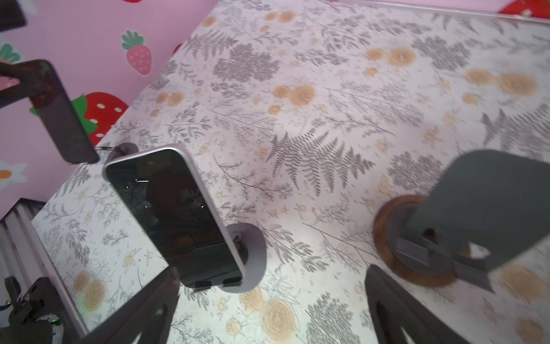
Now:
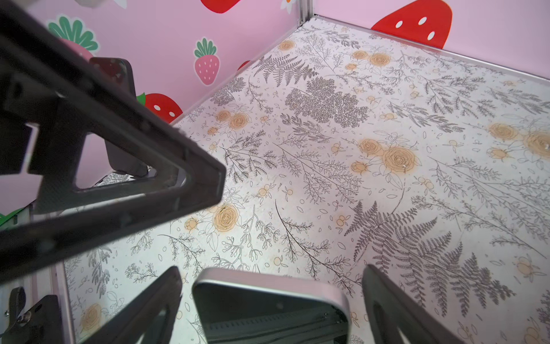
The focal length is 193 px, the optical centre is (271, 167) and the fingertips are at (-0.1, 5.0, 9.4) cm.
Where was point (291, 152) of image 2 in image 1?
[222, 112]
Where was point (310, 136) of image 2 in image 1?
[236, 95]
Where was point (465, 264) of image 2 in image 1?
[346, 155]
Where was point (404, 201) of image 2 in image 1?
[306, 125]
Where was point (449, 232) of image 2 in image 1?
[336, 137]
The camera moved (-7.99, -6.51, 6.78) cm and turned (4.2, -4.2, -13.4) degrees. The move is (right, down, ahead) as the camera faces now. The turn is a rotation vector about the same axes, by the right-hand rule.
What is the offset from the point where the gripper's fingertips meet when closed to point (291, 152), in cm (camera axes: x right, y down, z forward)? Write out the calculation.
Match in image 1: (222, 112)
Lens distortion: small
Corrected for the turn = (222, 112) rotated by (-4.2, 4.2, 13.4) degrees = (249, 120)
Parallax in x = 249 - 291 = -42 px
Pixels from centre = 249 - 271 = -22 px
Depth = (focal length * move right - pixels from centre * move ahead) / parallax = (193 * (-7.99) - (-22) * 6.78) / (-42) = (-1542.07 - (-149.16)) / (-42) = -1392.91 / (-42) = 33.2 cm
Right of the camera ≈ 3.4 cm
Down from the camera ≈ -2.4 cm
Offset = (right, down, depth) - fingertips = (3.4, -2.4, 33.2) - (-0.1, 5.0, 9.4) = (3.5, -7.4, 23.8) cm
Is that point where the fingertips would close? no
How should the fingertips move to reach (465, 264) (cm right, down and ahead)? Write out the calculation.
Match in image 1: (346, 155)
Lens distortion: small
Corrected for the turn = (346, 155) rotated by (-4.2, 4.2, 13.4) degrees = (362, 189)
Parallax in x = 362 - 465 = -103 px
Pixels from centre = 362 - 271 = 91 px
Depth = (focal length * move right - pixels from centre * move ahead) / parallax = (193 * (-7.99) - 91 * 6.78) / (-103) = (-1542.07 - 616.98) / (-103) = -2159.05 / (-103) = 21.0 cm
Right of the camera ≈ 21.2 cm
Down from the camera ≈ 9.9 cm
Offset = (right, down, depth) - fingertips = (21.2, 9.9, 21.0) - (-0.1, 5.0, 9.4) = (21.3, 4.9, 11.6) cm
Is that point where the fingertips would close? no
